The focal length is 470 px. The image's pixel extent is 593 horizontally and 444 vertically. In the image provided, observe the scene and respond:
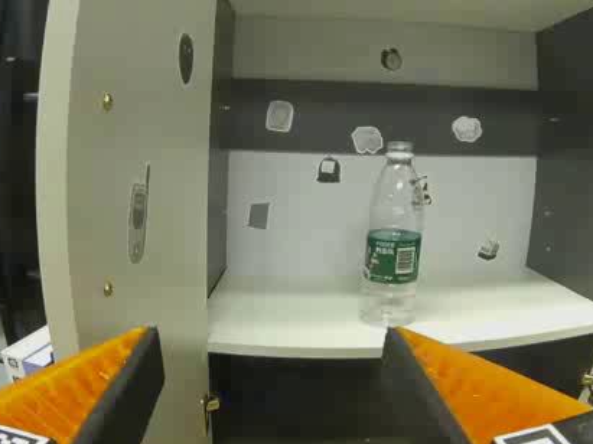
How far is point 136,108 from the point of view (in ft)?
0.707

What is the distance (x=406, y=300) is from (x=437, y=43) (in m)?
0.433

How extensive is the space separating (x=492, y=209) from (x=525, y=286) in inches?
5.96

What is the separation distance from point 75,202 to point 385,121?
1.828 ft

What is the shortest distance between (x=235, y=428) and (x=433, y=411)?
1.699 feet

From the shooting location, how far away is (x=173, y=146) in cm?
29.0

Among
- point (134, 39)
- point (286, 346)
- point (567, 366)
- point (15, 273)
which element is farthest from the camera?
point (15, 273)

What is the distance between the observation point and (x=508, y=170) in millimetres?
674

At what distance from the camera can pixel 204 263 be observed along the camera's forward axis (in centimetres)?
39.9

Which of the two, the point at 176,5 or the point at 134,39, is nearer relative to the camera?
the point at 134,39

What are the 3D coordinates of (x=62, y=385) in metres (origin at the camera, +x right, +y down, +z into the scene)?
(-0.064, 0.057, 0.113)

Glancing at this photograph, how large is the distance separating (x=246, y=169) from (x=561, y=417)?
60.0cm

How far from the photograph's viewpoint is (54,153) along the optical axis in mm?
150

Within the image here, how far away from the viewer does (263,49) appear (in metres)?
0.622

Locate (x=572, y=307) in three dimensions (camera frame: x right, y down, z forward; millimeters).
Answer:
(346, 142, 507)

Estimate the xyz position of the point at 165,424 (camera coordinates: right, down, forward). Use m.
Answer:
(-0.087, 0.166, 0.288)

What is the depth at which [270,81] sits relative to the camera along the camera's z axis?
632mm

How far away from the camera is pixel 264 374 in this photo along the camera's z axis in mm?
693

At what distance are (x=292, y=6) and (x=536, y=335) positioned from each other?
563mm

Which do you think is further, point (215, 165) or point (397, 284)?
point (215, 165)

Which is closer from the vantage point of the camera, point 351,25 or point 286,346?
point 286,346

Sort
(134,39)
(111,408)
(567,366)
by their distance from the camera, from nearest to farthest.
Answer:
(111,408) → (134,39) → (567,366)

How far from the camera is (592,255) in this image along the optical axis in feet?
1.680
